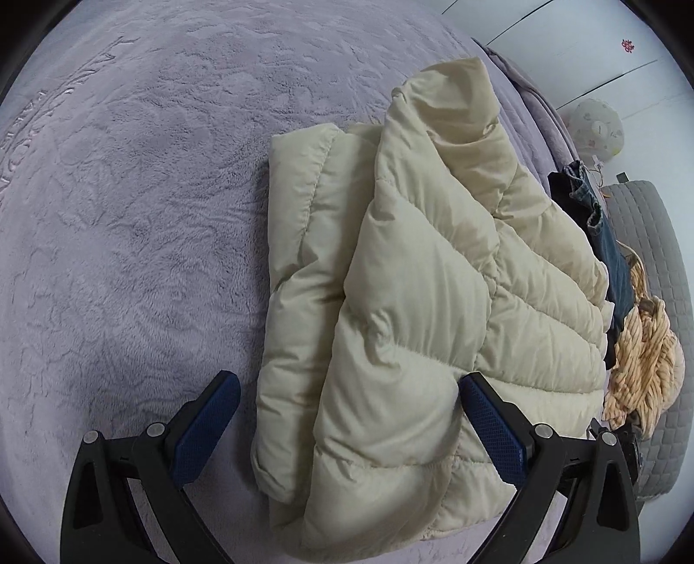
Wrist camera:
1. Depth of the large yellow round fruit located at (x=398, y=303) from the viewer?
The camera can't see the large yellow round fruit from here.
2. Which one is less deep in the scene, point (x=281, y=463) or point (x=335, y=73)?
Point (x=281, y=463) and point (x=335, y=73) differ in depth, and the closer of them is point (x=281, y=463).
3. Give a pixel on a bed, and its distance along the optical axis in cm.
(x=130, y=217), 9.0 centimeters
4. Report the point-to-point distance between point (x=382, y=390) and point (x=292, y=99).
The distance separating point (x=382, y=390) and point (x=292, y=99) is roughly 18.3 centimeters.
